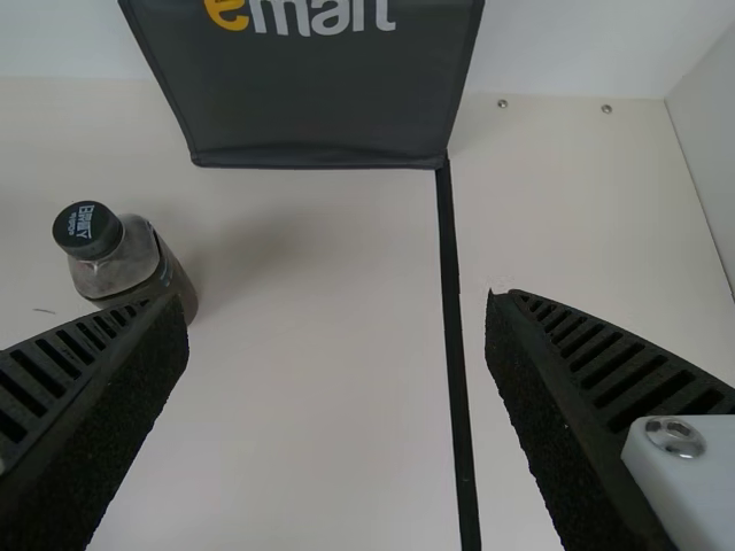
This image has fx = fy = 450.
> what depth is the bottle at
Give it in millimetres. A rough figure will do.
325 mm.
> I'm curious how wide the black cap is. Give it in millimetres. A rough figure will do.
41 mm.
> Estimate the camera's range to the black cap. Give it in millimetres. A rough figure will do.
301 mm.
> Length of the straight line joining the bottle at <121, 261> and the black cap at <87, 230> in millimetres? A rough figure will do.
33 mm.
